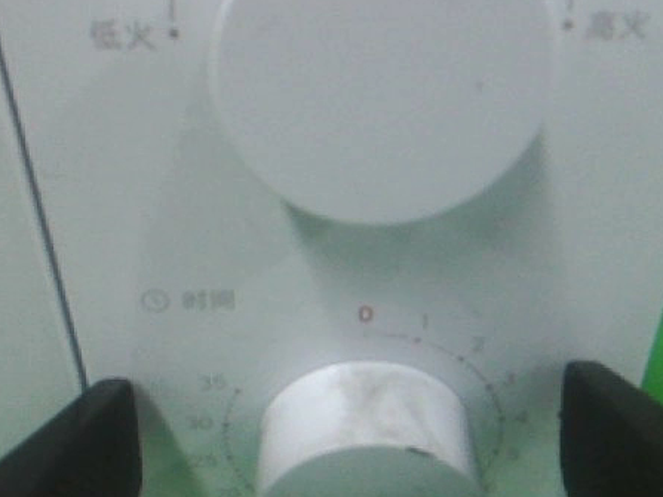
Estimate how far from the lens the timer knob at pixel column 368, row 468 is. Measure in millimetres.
112 mm
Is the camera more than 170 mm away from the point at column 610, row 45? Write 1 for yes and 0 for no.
0
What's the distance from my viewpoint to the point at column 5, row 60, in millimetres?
93 mm
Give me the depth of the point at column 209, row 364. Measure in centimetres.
12.1 cm
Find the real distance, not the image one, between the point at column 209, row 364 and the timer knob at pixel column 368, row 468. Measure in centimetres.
3.0 cm
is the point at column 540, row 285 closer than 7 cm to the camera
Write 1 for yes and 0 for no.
0
